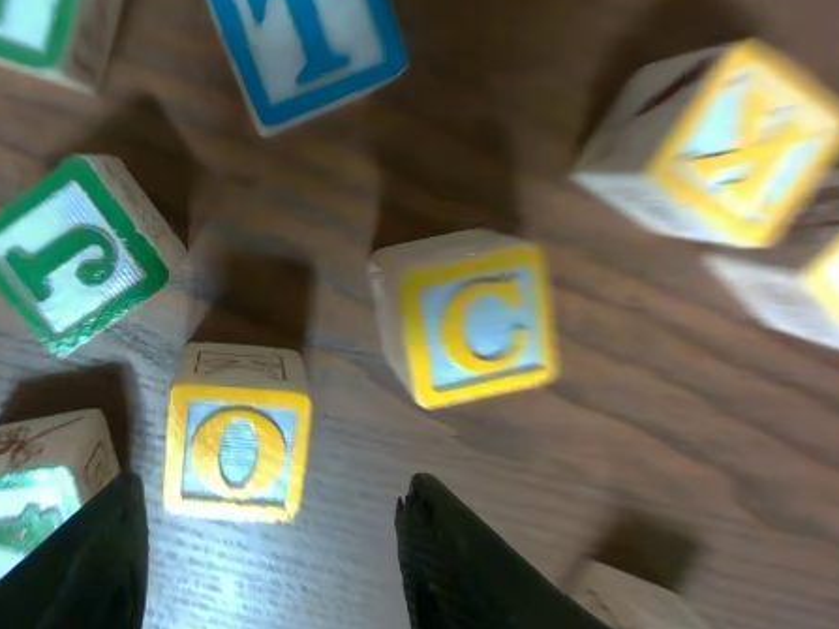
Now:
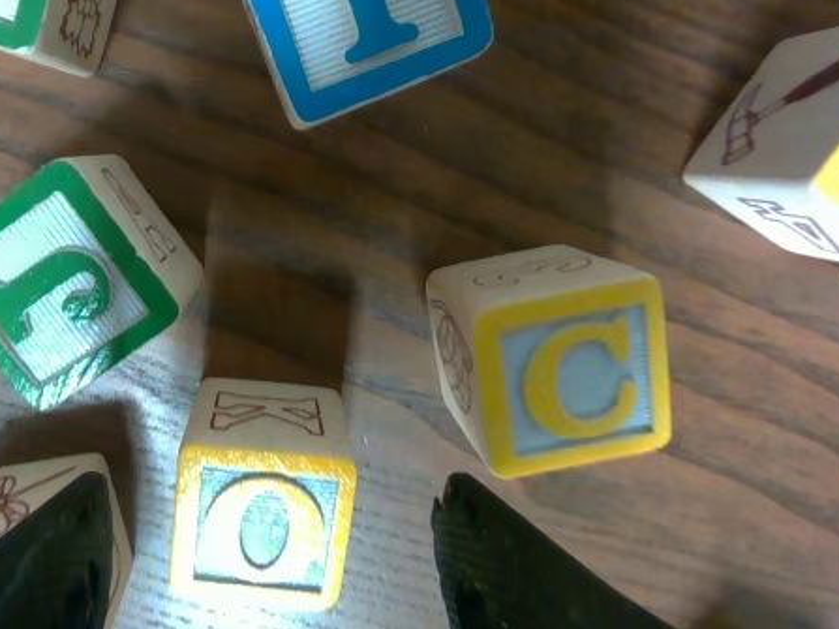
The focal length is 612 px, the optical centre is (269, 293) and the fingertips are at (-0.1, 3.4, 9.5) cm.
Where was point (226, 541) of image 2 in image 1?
[207, 465]
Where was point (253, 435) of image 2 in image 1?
[229, 378]
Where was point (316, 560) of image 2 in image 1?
[280, 479]
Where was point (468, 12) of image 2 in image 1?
[389, 45]
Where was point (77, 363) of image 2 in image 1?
[88, 318]
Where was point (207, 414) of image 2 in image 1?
[191, 364]
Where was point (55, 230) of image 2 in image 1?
[71, 211]
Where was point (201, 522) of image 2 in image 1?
[187, 449]
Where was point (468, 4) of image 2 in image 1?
[389, 39]
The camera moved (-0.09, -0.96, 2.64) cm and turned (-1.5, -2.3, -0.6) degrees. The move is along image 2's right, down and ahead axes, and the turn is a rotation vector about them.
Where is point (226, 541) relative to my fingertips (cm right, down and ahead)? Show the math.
In image 1: (207, 465)
Lens distortion: small
Without the rotation = (207, 465) rotated by (1.5, 2.3, 0.6) degrees = (230, 447)
Disparity in y = 447 − 541 = -94 px
Pixels from centre = 447 − 293 = 154 px
Depth = (focal length × move down − pixels from centre × move ahead) ÷ disparity = (612 × (-0.96) − 154 × 2.64) ÷ (-94) = (-587.52 − 406.56) ÷ (-94) = -994.08 ÷ (-94) = 10.6 cm
Right of the camera = (x − centre x) × depth ÷ focal length = (226 − 269) × 10.6 ÷ 612 = -0.7 cm
Down from the camera = (y − centre y) × depth ÷ focal length = (541 − 293) × 10.6 ÷ 612 = 4.3 cm
Offset = (right, down, depth) − fingertips = (-0.7, 4.3, 10.6) − (-0.1, 3.4, 9.5) = (-0.6, 0.9, 1.1) cm
If I closed now, would that point be between the fingertips? maybe
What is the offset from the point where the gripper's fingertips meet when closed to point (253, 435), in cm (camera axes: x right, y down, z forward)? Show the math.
In image 1: (229, 378)
Lens distortion: small
Without the rotation = (229, 378) rotated by (1.5, 2.3, 0.6) degrees = (253, 361)
Disparity in y = 361 − 435 = -74 px
Pixels from centre = 361 − 293 = 68 px
Depth = (focal length × move down − pixels from centre × move ahead) ÷ disparity = (612 × (-0.96) − 68 × 2.64) ÷ (-74) = (-587.52 − 179.52) ÷ (-74) = -767.04 ÷ (-74) = 10.4 cm
Right of the camera = (x − centre x) × depth ÷ focal length = (253 − 269) × 10.4 ÷ 612 = -0.3 cm
Down from the camera = (y − centre y) × depth ÷ focal length = (435 − 293) × 10.4 ÷ 612 = 2.4 cm
Offset = (right, down, depth) − fingertips = (-0.3, 2.4, 10.4) − (-0.1, 3.4, 9.5) = (-0.2, -1.0, 0.9) cm
If I closed now, would that point be between the fingertips? maybe
